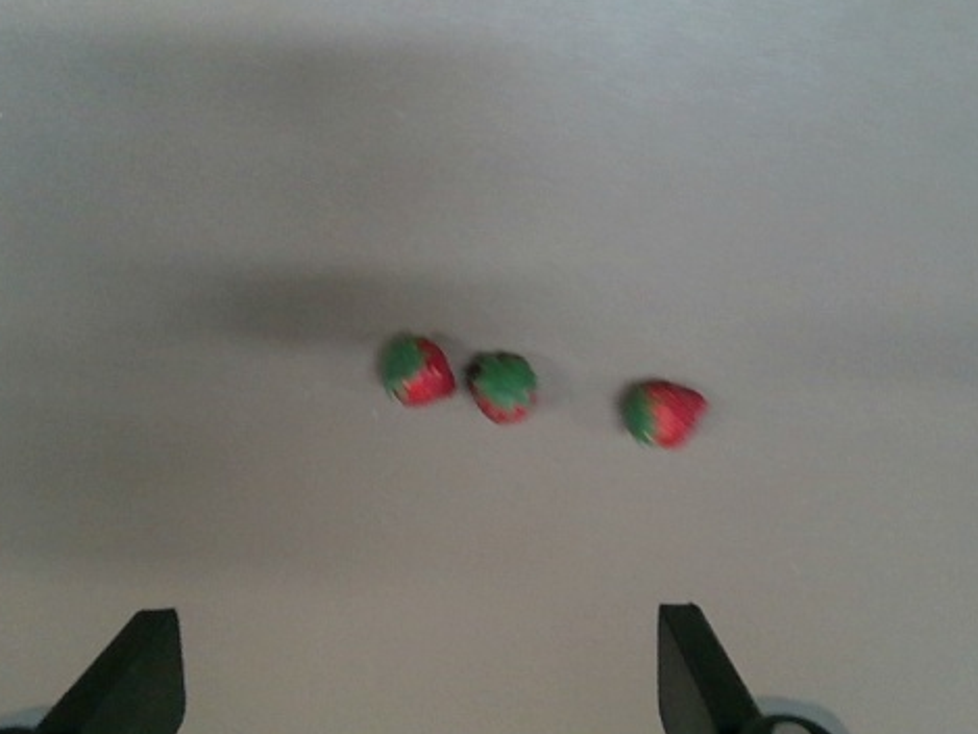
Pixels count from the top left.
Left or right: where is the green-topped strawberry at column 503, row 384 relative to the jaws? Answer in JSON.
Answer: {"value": "right"}
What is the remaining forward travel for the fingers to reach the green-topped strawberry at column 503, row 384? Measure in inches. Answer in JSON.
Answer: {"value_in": 8.3}
